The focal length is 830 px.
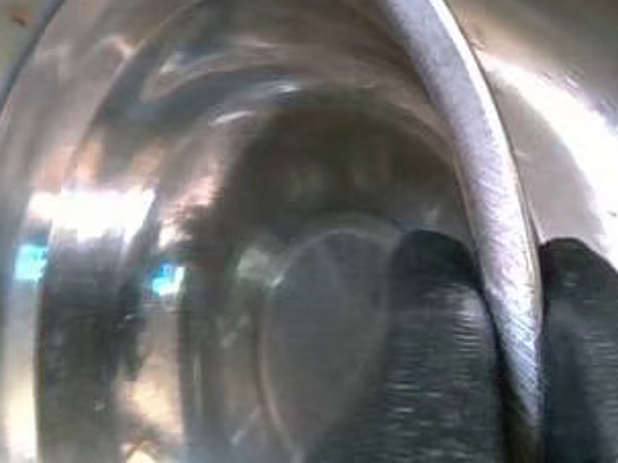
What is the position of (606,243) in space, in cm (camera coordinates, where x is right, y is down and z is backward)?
(9.0, 0.4, -24.2)

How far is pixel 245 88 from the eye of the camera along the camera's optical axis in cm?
15.1

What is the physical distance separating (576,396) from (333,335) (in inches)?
3.33

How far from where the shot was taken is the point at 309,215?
0.505ft

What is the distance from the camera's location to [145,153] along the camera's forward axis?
16.6 cm

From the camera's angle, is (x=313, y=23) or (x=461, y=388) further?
(x=313, y=23)

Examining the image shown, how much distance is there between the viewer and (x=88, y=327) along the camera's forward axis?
174 millimetres

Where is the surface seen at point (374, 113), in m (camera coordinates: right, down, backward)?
(0.011, -0.019, -0.134)

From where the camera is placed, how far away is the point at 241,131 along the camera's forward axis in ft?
0.510

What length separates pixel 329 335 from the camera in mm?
151

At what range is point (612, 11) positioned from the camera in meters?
0.233

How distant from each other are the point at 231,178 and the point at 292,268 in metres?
0.021

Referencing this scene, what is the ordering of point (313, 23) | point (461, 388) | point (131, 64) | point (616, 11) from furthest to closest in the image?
1. point (616, 11)
2. point (131, 64)
3. point (313, 23)
4. point (461, 388)

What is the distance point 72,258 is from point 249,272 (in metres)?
0.037

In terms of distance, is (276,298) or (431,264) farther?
(276,298)

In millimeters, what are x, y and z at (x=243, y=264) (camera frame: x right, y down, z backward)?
(-12, 6, -165)

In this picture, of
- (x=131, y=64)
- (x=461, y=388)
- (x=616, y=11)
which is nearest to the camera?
(x=461, y=388)

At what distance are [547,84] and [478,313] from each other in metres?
0.206

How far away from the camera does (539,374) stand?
0.242 feet

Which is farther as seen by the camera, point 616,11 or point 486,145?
point 616,11

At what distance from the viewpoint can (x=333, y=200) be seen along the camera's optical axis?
14.9 centimetres
